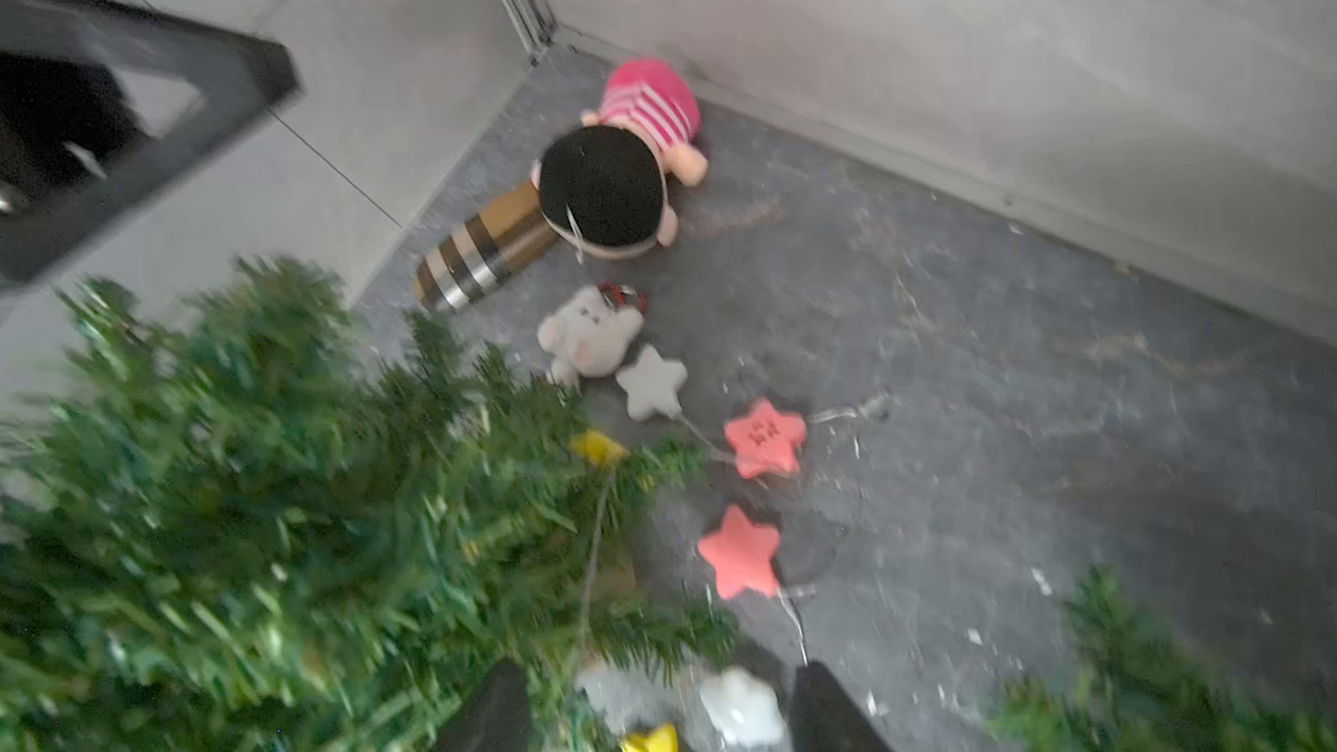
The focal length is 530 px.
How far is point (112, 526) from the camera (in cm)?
12.3
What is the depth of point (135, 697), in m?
0.12
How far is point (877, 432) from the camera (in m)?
0.38
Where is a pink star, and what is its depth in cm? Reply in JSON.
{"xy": [738, 548], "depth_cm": 37.6}
